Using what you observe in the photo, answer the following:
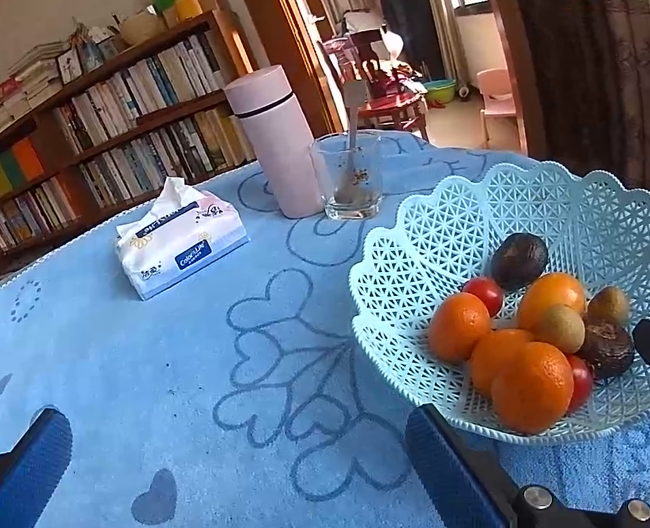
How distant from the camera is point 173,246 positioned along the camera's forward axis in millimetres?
383

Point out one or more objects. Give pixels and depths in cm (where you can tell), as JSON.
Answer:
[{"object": "spoon", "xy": [347, 176], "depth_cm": 39.1}, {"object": "tissue pack", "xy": [177, 241], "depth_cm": 38.6}, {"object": "pale blue lattice basket", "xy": [603, 222]}, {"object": "pink thermos", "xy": [277, 141], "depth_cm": 40.4}]

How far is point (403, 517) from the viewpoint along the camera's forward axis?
0.164 meters

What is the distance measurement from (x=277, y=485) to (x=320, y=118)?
1.388 metres

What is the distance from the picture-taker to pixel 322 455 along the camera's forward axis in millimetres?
204

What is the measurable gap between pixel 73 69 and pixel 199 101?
523 mm

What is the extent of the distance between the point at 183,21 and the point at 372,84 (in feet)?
7.128

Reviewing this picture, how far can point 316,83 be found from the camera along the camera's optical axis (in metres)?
1.381

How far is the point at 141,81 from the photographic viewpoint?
4.102 feet

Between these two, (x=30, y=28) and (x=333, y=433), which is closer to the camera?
(x=333, y=433)

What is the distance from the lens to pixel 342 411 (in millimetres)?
226

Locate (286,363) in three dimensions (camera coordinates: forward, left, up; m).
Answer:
(0.269, 0.025, -0.065)

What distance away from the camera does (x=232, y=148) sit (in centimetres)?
134.6

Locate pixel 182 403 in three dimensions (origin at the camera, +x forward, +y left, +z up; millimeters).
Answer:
(257, 93, -94)

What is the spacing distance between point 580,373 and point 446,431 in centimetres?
12.2

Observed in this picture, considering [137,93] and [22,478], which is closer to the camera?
[22,478]

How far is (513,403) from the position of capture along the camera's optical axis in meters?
0.157

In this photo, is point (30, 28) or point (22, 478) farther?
point (30, 28)
